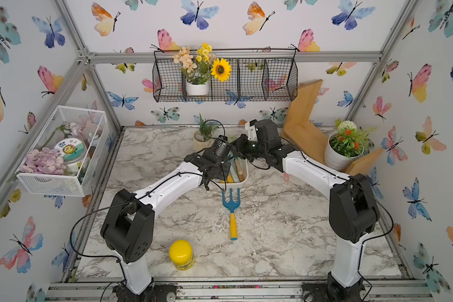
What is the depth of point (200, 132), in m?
1.099
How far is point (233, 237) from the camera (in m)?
0.870
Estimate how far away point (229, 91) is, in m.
1.125
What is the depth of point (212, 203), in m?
0.964
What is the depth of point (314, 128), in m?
1.146
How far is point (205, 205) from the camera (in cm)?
96.1
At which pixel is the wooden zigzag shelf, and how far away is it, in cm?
(311, 138), 108.9 cm
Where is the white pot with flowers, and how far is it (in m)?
(197, 68), 0.881 m
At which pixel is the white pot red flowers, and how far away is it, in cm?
(348, 143), 84.1 cm
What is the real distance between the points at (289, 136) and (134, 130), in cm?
78.0
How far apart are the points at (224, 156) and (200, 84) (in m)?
0.341
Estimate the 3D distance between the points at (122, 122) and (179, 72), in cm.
53.1
